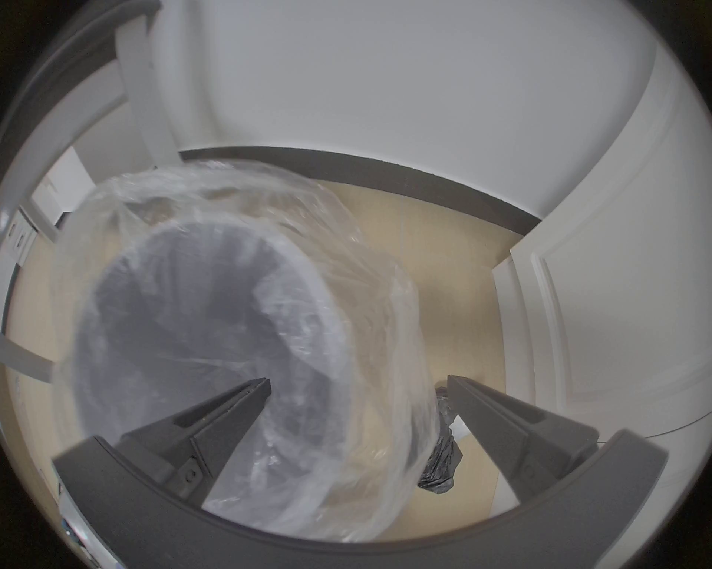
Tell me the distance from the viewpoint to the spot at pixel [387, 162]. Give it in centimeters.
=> Maybe 44.3 cm.
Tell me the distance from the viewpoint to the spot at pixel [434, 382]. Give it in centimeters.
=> Maybe 31.0 cm.
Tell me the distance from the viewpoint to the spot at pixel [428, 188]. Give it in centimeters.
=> Maybe 48.7 cm.
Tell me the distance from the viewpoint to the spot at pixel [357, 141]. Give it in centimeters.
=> Maybe 40.5 cm.
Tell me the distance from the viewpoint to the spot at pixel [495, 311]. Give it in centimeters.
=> Maybe 39.7 cm.
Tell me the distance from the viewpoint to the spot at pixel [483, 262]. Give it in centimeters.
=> Maybe 46.0 cm.
